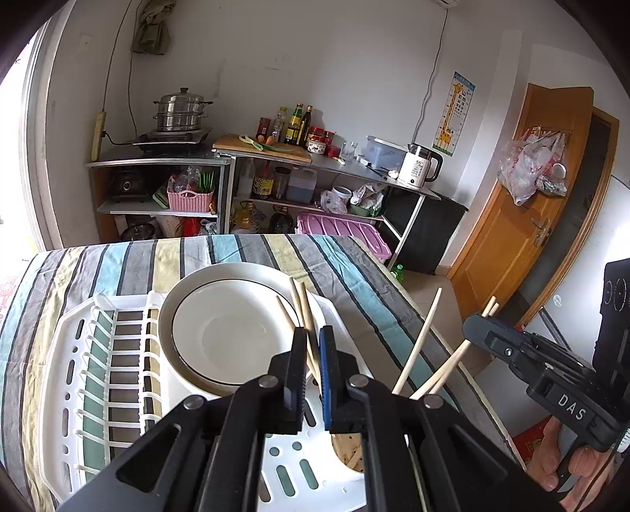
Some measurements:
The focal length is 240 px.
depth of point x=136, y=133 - 1.020 m.
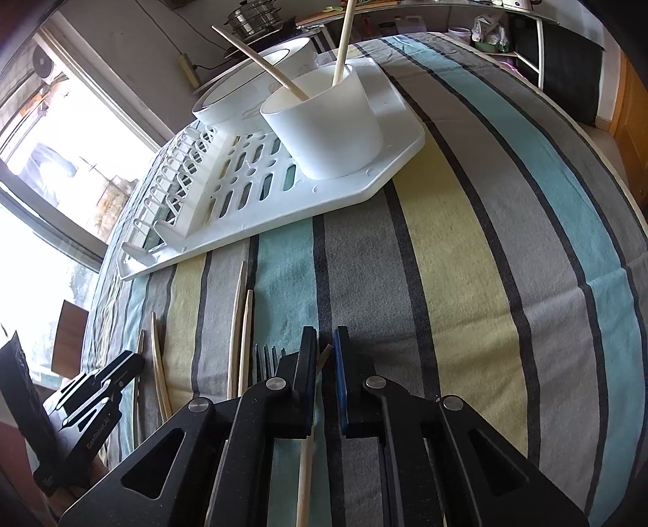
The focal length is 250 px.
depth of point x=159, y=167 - 0.415 m.
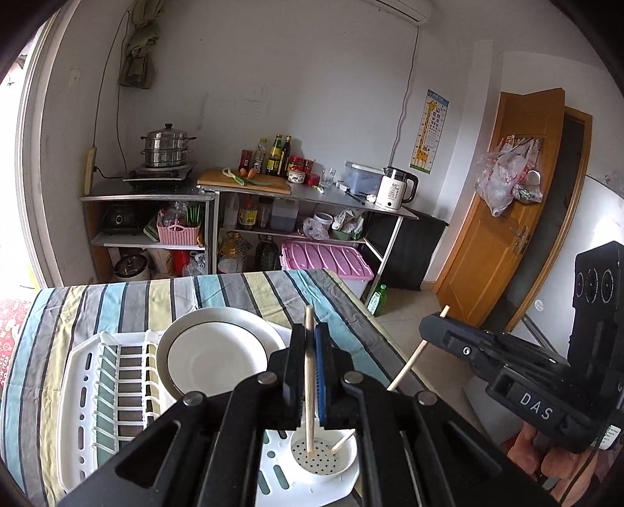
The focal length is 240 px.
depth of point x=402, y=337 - 1.469 m.
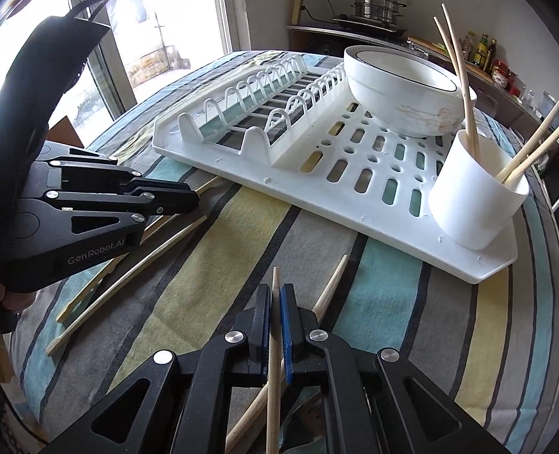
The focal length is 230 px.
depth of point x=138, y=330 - 0.117 m.
